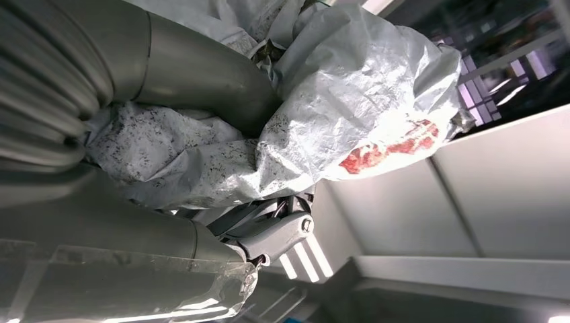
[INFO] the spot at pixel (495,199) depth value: 2.92 meters
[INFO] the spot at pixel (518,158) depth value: 2.62 meters
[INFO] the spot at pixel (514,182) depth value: 2.74 meters
